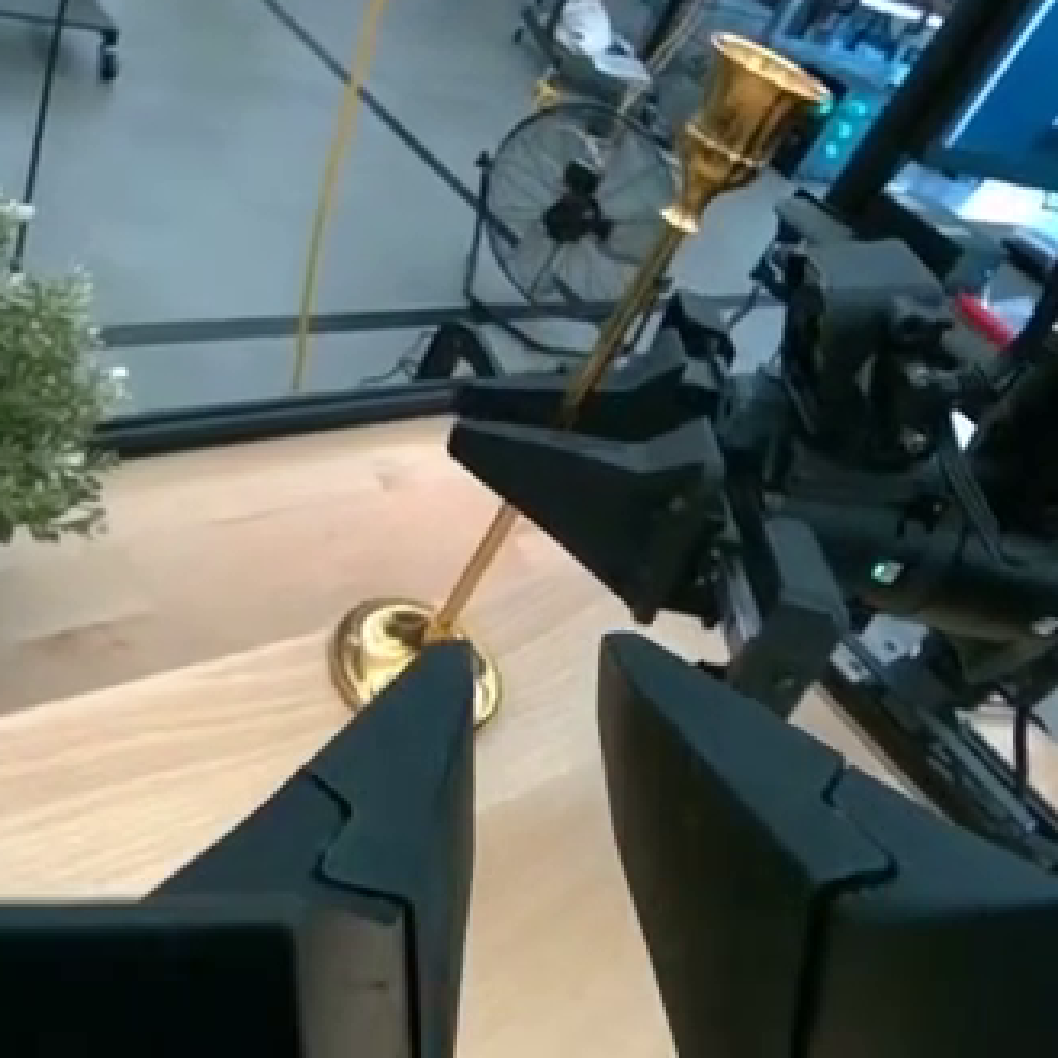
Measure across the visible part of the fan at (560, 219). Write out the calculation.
True span ≈ 53.7 cm
Edges: (516, 288), (624, 121)
Span in the image = sqrt((624 - 516)^2 + (288 - 121)^2) = 199 px
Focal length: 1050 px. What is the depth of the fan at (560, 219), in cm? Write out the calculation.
Distance = focal length * true span / span in the image = 1050 * 53.7 / 199 = 283.3 cm
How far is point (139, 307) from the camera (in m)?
2.261
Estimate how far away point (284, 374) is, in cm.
226.8
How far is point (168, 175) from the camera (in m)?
2.726
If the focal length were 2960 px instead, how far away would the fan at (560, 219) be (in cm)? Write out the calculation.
Distance = focal length * true span / span in the image = 2960 * 53.7 / 199 = 798.8 cm
